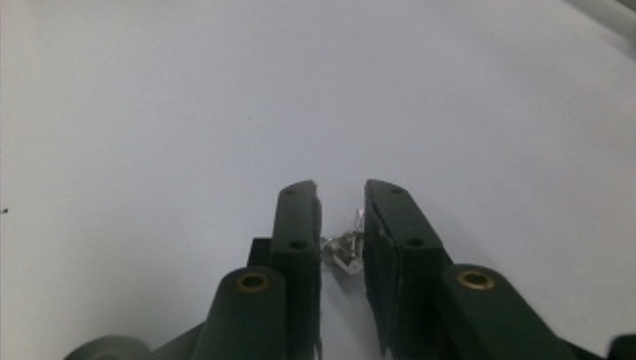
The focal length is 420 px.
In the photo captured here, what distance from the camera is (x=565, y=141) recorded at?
13.6 centimetres

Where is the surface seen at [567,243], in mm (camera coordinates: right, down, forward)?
(69, 18, 117)

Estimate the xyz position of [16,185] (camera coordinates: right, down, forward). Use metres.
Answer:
(-0.110, 0.002, 0.148)

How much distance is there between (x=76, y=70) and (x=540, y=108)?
188mm

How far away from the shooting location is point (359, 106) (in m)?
0.15

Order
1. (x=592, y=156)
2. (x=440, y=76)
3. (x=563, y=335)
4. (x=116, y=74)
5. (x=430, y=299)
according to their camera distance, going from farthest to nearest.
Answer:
(x=116, y=74)
(x=440, y=76)
(x=592, y=156)
(x=563, y=335)
(x=430, y=299)

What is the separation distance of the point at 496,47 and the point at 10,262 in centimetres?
18.7

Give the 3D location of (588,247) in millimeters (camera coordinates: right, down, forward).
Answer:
(74, 19, 116)

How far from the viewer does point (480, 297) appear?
0.06 meters

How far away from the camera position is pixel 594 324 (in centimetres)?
10.5

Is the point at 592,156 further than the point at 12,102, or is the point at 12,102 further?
the point at 12,102

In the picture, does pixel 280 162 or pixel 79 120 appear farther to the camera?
pixel 79 120

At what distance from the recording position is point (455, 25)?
0.568 feet

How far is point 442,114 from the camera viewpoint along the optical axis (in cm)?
14.8

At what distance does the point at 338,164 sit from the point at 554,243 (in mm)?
67

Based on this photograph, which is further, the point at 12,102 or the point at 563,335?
the point at 12,102

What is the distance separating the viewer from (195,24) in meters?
0.19

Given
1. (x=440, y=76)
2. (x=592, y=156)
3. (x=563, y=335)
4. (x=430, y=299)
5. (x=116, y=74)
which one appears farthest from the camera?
(x=116, y=74)

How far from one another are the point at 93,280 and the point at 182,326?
3.4cm

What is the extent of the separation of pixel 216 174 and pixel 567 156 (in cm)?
11.3

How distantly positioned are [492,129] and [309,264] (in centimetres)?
9.4

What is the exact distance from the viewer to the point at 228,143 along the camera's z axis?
0.15 metres

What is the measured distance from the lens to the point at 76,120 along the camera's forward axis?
0.17 m
